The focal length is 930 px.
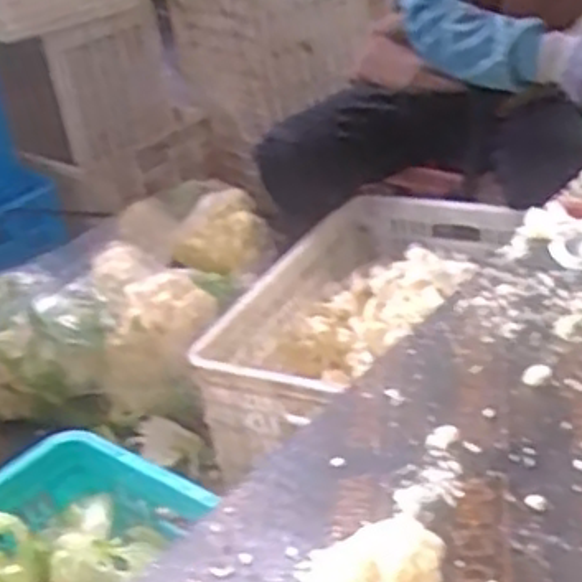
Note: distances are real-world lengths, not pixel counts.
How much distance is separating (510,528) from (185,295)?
0.824 meters

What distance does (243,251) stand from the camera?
1.618 m

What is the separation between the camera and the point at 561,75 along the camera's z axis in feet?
4.043

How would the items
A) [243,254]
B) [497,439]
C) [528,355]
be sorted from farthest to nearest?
[243,254], [528,355], [497,439]

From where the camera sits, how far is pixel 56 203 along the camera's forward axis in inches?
75.57

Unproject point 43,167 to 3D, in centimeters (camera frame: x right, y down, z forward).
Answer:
(-53.1, -26.2, 203.1)

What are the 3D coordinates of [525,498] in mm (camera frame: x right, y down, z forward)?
(188, 167, 734)

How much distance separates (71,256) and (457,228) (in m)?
0.700

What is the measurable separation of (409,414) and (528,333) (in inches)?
7.04

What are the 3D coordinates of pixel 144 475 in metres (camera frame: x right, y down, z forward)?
(-0.166, 0.210, 1.043)

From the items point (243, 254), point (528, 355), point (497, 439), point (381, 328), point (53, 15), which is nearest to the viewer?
point (497, 439)

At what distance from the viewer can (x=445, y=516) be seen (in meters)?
0.722

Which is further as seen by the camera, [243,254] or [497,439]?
[243,254]

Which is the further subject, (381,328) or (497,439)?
(381,328)

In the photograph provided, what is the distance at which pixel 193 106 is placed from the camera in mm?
2040

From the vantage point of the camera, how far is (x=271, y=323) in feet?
4.457

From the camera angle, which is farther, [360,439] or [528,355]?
[528,355]

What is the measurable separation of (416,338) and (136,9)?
1.342 metres

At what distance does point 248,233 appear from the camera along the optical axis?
1651mm

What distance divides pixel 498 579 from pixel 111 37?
1.567 metres

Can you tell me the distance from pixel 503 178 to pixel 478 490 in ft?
2.936

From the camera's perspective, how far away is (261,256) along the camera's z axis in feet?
5.439

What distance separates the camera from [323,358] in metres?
1.386
